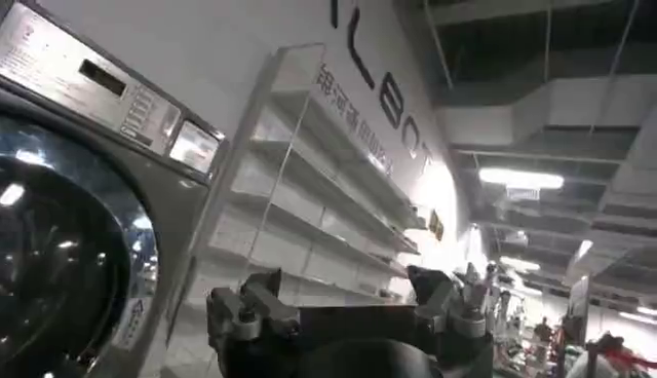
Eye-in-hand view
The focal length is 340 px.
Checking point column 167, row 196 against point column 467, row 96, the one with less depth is point column 167, row 196.
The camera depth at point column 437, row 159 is 5.57 metres.
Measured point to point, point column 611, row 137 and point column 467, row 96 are 2.89 metres apart.
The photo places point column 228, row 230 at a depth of 2.03 metres.
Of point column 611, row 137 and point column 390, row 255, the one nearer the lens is point column 390, row 255.
